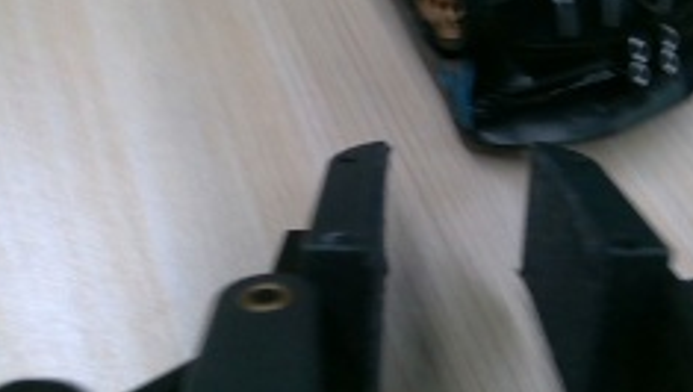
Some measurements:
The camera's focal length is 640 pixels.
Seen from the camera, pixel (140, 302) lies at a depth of 4.3 inches.
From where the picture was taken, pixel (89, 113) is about 4.9 inches away.
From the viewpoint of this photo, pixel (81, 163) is 4.7 inches away.
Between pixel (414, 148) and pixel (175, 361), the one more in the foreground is pixel (175, 361).
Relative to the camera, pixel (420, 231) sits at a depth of 4.7 inches.
